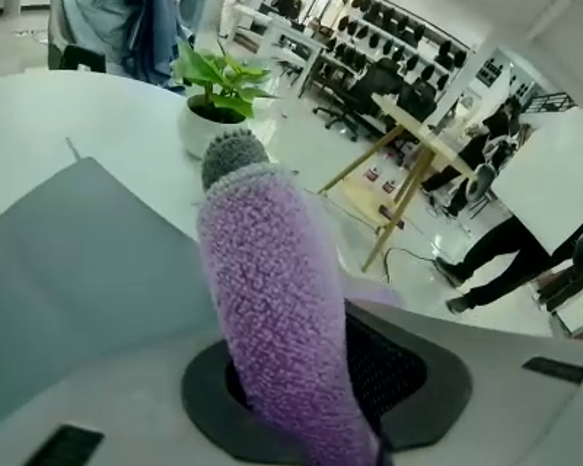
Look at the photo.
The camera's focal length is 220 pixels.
**Give the depth of the spot at column 391, row 203 relative to the camera.**
Looks like 1.15 metres.

**What's the depth of the spot at column 443, row 44 in this frame?**
I'd say 1.86 metres.

**In terms of distance from the camera, by what margin does the spot at column 327, row 130 exceed the spot at column 449, row 259?**
Around 0.61 metres, I think.

**Which is closer to where the photo was taken from, the spot at column 456, row 224 or the spot at column 378, row 210?**
That's the spot at column 378, row 210.

**Give me the range from the camera to the spot at column 263, row 102.**
It's 2.01 metres away.

